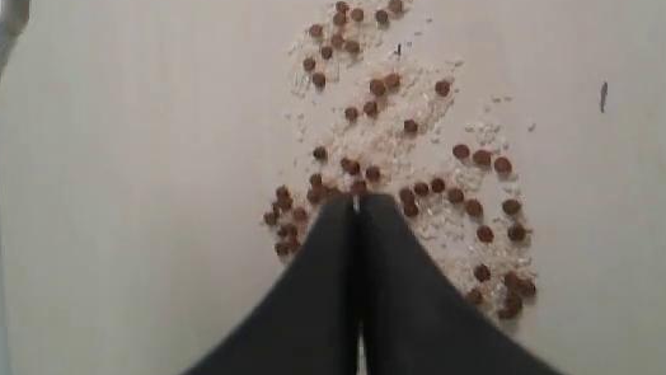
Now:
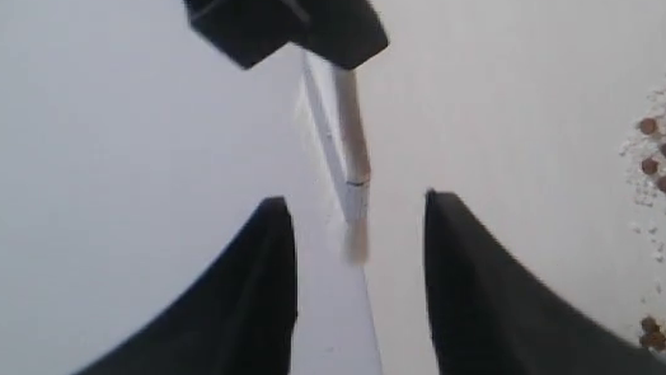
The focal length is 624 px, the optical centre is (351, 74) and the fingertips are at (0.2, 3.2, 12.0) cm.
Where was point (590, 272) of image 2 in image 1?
[242, 152]
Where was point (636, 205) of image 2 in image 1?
[291, 95]
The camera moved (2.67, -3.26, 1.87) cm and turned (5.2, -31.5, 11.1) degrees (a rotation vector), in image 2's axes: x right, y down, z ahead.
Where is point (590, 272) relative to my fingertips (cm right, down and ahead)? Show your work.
In image 1: (242, 152)
Lens distortion: small
Without the rotation = (242, 152) rotated by (-5.2, 31.5, -11.1) degrees = (623, 204)
Parallax in y = 204 - 272 = -68 px
Pixels from centre = 204 - 74 = 130 px
Depth = (focal length * move down - pixels from centre * move ahead) / parallax = (624 * (-3.26) - 130 * 1.87) / (-68) = (-2034.24 - 243.1) / (-68) = -2277.34 / (-68) = 33.5 cm
Right of the camera = (x - centre x) * depth / focal length = (590 - 351) * 33.5 / 624 = 12.8 cm
Down from the camera = (y - centre y) * depth / focal length = (272 - 74) * 33.5 / 624 = 10.6 cm
From the fingertips = (right, down, depth) - fingertips = (12.8, 10.6, 33.5) - (0.2, 3.2, 12.0) = (12.6, 7.4, 21.5) cm
If I closed now, would that point be between the fingertips? no
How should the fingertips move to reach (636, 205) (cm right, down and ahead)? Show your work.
In image 1: (291, 95)
Lens distortion: small
Without the rotation = (291, 95) rotated by (-5.2, 31.5, -11.1) degrees = (667, 135)
Parallax in y = 135 - 205 = -70 px
Pixels from centre = 135 - 74 = 61 px
Depth = (focal length * move down - pixels from centre * move ahead) / parallax = (624 * (-3.26) - 61 * 1.87) / (-70) = (-2034.24 - 114.07) / (-70) = -2148.31 / (-70) = 30.7 cm
Right of the camera ~ 13.8 cm
Down from the camera ~ 6.3 cm
From the fingertips = (right, down, depth) - fingertips = (13.8, 6.3, 30.7) - (0.2, 3.2, 12.0) = (13.6, 3.1, 18.7) cm
If I closed now, would that point be between the fingertips? no
